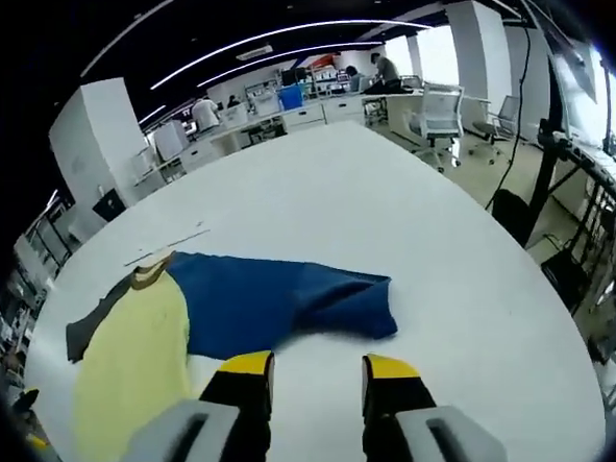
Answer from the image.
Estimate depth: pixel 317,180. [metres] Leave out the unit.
0.445
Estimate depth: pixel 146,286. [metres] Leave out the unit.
0.308
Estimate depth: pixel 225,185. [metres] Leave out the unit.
0.591
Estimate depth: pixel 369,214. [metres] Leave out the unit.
0.313
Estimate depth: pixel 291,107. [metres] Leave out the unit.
1.997
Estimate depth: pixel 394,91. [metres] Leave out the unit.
1.895
